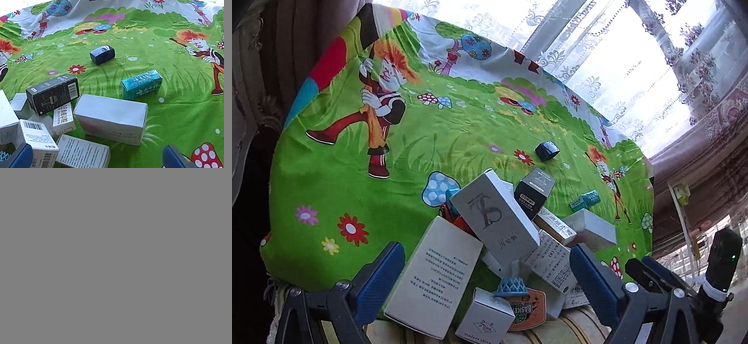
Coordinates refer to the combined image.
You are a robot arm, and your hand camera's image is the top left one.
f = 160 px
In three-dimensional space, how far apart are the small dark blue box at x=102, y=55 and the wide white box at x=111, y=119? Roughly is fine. 7 in
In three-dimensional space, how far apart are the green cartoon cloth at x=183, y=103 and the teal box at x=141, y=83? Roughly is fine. 3 in
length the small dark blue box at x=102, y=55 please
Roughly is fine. 2 in
